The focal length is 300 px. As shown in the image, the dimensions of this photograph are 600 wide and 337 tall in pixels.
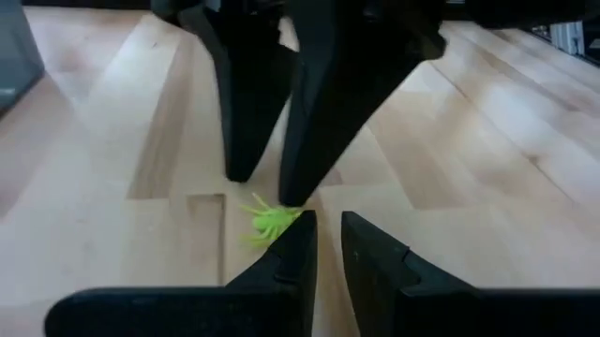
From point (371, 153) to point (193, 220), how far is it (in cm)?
10.1

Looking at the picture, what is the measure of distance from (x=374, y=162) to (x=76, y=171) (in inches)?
5.88

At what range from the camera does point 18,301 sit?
0.099m

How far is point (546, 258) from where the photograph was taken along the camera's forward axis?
0.128m

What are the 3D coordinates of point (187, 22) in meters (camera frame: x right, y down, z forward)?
(-0.054, -0.069, 0.141)

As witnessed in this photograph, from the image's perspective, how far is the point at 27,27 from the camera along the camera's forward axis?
19.2 cm

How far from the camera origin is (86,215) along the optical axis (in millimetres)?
126

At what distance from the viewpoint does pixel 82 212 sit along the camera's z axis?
12.7 centimetres

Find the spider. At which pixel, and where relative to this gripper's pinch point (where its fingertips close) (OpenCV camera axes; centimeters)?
[270,223], offset (-2.4, 0.3, 2.0)

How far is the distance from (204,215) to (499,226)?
0.134 meters

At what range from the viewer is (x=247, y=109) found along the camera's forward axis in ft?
0.462

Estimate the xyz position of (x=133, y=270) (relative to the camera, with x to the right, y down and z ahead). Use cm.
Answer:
(-6.2, 3.6, 11.0)

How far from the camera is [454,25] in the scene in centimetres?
37.6

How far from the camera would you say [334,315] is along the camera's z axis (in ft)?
0.340

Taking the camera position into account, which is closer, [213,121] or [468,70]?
[213,121]

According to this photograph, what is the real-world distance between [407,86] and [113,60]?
23.0 centimetres

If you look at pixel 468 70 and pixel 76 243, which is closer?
pixel 76 243

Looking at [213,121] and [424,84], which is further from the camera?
[424,84]
